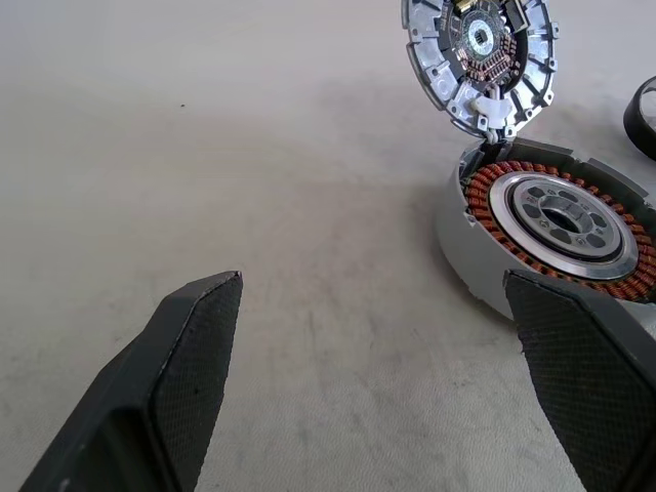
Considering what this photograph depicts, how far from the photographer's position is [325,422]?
0.353 ft

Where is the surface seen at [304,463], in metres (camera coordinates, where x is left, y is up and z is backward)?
(0.006, -0.054, -0.100)

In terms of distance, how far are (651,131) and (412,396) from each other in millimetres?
206

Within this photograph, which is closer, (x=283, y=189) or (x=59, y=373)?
(x=59, y=373)

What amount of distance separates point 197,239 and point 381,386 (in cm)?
7.9

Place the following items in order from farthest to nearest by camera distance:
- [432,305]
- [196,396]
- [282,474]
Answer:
[432,305], [282,474], [196,396]

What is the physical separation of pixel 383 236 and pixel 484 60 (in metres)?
0.077

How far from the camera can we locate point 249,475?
94mm

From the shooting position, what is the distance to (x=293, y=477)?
0.318 feet

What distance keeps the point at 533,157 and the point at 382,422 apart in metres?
0.123

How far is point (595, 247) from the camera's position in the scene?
13.3 cm

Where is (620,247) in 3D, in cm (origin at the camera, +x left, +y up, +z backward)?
(-10.0, 0.0, -13.6)

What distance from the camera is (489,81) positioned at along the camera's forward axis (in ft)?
0.505

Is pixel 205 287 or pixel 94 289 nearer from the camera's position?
pixel 205 287

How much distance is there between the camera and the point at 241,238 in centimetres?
14.4

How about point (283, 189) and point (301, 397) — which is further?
point (283, 189)

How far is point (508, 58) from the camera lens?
0.156 metres

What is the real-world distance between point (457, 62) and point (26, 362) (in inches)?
6.61

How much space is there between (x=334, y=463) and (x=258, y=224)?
84mm

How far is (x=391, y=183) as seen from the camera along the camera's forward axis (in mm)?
173

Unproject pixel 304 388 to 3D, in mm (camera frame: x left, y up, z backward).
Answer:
(6, -40, -113)

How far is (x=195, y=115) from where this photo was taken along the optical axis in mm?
182

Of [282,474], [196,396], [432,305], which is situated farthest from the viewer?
[432,305]
